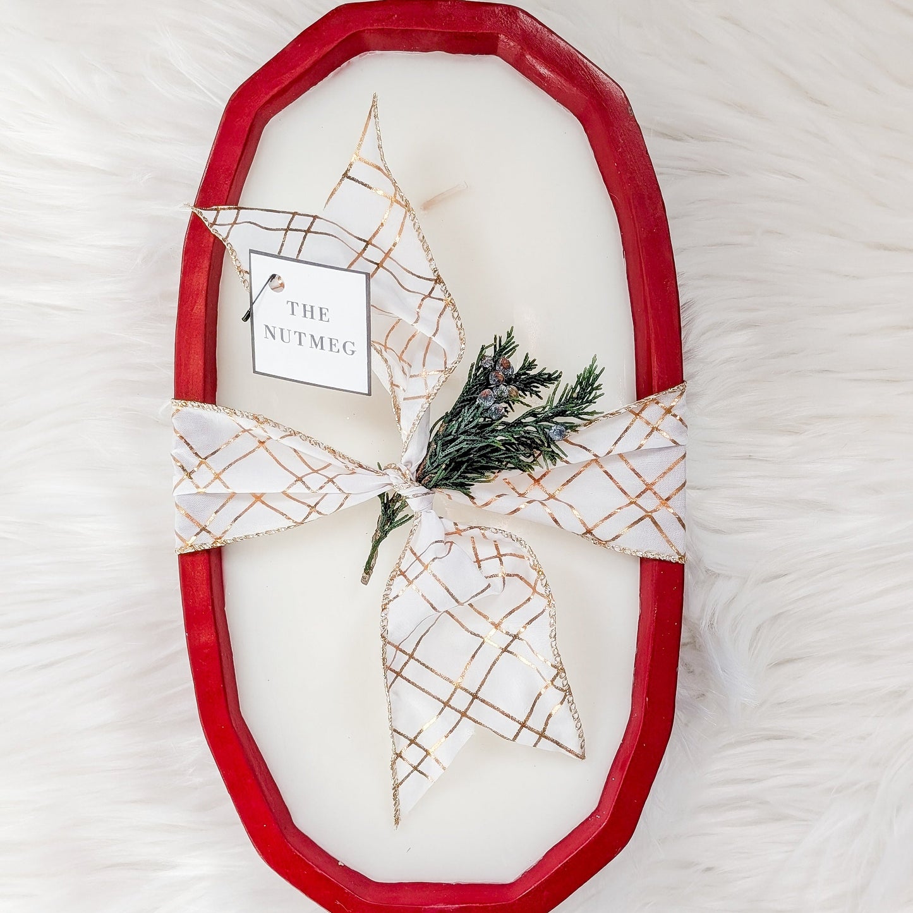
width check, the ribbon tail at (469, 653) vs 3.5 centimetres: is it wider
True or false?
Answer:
true
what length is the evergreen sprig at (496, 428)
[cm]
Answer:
10.3 centimetres or so.
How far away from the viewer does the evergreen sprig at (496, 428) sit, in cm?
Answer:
Somewhere near 39.2 centimetres.
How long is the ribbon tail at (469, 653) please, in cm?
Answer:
Roughly 10.0 centimetres.
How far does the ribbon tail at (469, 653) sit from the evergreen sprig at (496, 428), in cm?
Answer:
My estimate is 7.5 centimetres.
